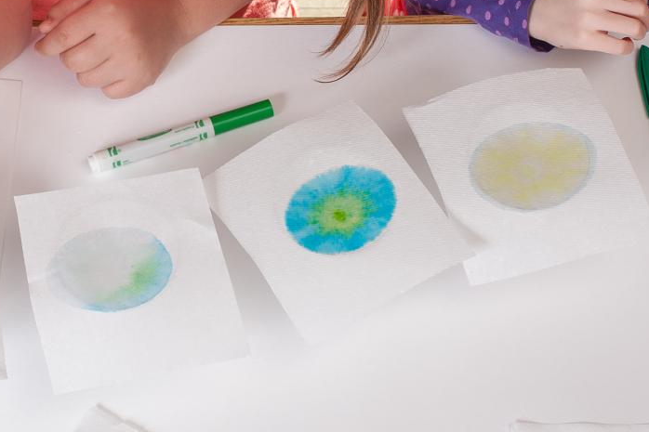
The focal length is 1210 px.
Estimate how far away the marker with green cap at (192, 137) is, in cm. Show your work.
Endpoints: (88, 167), (274, 105)
Actual size ≈ 15.3 cm
Size in the image = sqrt((274 - 88)^2 + (167 - 105)^2) = 196 px
Distance = focal length * actual size / size in the image = 1210 * 15.3 / 196 = 94.5 cm
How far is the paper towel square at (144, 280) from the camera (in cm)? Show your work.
Endpoints: (30, 299), (225, 261)
Actual size ≈ 14.4 cm
Size in the image = sqrt((225 - 30)^2 + (299 - 261)^2) = 199 px
Distance = focal length * actual size / size in the image = 1210 * 14.4 / 199 = 87.6 cm
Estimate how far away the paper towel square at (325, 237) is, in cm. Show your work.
Endpoints: (272, 133), (390, 301)
Actual size ≈ 15.2 cm
Size in the image = sqrt((390 - 272)^2 + (301 - 133)^2) = 205 px
Distance = focal length * actual size / size in the image = 1210 * 15.2 / 205 = 89.7 cm
